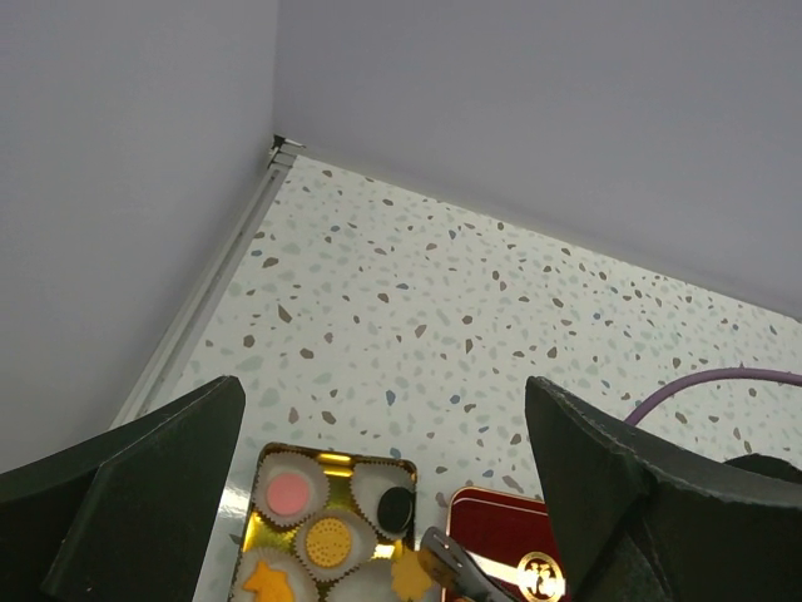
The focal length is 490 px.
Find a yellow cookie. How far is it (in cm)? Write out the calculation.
Position in the image: (327, 538)
Opposite edges: (306, 545), (350, 539)
Size in pixels = sqrt((350 - 306)**2 + (545 - 539)**2) = 44 px
Actual size ~ 4.4 cm
Distance = focal length * actual size / size in pixels = 490 * 4.4 / 44 = 49.0 cm
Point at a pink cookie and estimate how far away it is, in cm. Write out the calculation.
Position in the image: (288, 489)
Opposite edges: (287, 472), (287, 516)
Size in pixels = 516 - 472 = 44 px
Actual size ~ 4.5 cm
Distance = focal length * actual size / size in pixels = 490 * 4.5 / 44 = 50.1 cm
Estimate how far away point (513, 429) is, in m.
0.65
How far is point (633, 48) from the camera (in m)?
0.66
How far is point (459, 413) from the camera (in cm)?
64.8
